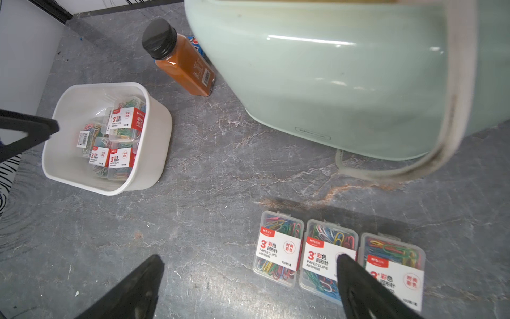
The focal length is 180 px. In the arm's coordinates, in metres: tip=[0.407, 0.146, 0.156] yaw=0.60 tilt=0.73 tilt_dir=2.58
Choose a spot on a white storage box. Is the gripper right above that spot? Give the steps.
White storage box: at (85, 100)
Going straight down, the gripper lands at: (285, 226)
Gap right in the picture ~ -0.379 m
Gap up in the picture ~ 0.202 m
Picture right, in the arm's axes = (cos(yaw), sin(yaw)) = (cos(0.60), sin(0.60)) = (0.825, 0.565)
Picture up, in the arm's axes = (-sin(yaw), cos(yaw)) = (-0.565, 0.825)
Move = gap right * picture right + gap up * picture up = -0.379 * (0.825, 0.565) + 0.202 * (-0.565, 0.825) = (-0.427, -0.047) m
Target = tip + move = (0.407, 0.146) + (-0.427, -0.047) = (-0.020, 0.099) m
Length of the move = sqrt((-0.427)**2 + (-0.047)**2) = 0.430 m
Lined up (within 0.02 m)? 0.430 >= 0.02, so no
